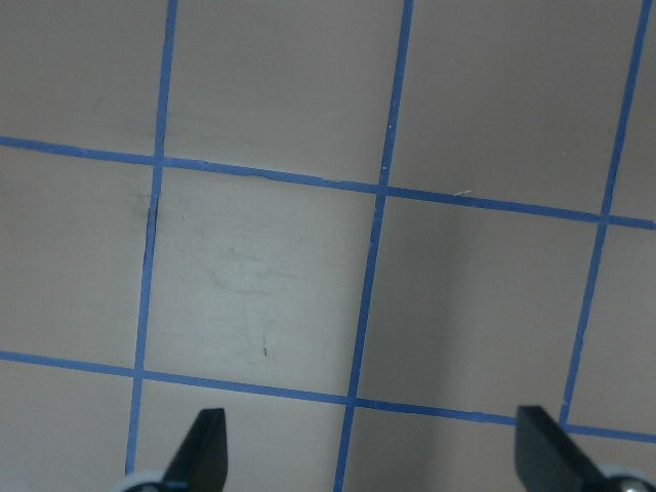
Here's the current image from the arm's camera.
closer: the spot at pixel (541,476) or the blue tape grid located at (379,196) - The spot at pixel (541,476)
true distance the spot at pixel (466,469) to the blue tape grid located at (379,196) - 0.329 metres
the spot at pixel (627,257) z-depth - 0.516 metres
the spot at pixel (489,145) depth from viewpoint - 0.503 metres
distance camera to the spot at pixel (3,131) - 0.504 metres
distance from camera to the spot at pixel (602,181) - 0.507 metres
